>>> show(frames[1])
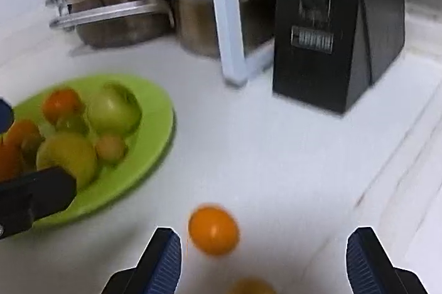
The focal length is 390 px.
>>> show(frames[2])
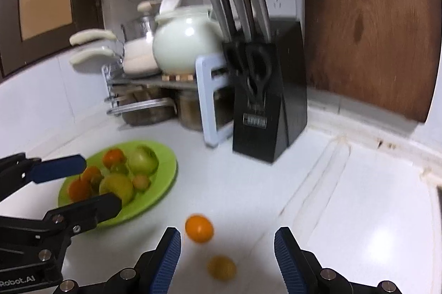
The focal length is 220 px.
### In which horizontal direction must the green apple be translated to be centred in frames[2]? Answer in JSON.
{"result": "right"}

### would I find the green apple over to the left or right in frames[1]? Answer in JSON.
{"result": "left"}

